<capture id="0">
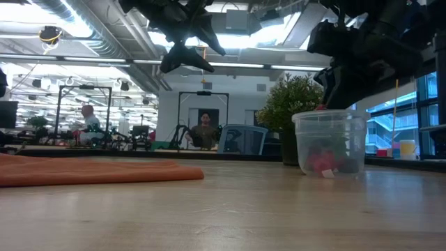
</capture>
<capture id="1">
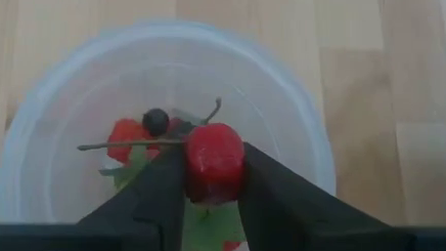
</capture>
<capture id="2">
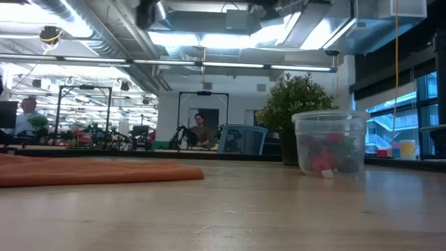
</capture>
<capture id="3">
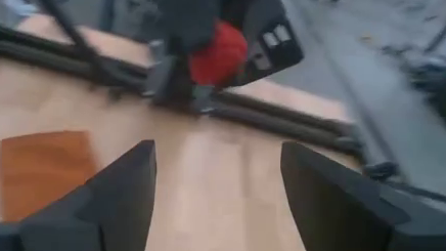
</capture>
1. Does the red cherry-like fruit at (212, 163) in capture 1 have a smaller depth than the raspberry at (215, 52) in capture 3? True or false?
true
